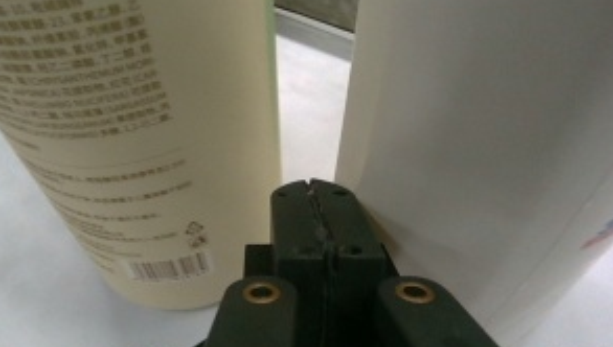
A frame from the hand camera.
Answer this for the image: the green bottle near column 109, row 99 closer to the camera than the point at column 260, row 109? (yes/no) yes
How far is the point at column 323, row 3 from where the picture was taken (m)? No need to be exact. approx. 0.27m
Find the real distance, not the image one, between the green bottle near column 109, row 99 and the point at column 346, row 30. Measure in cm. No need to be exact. approx. 21cm
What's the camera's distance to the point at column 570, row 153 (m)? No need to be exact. approx. 0.07m
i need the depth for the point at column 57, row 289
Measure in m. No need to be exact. approx. 0.17m
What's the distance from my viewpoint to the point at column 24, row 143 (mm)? approx. 98mm
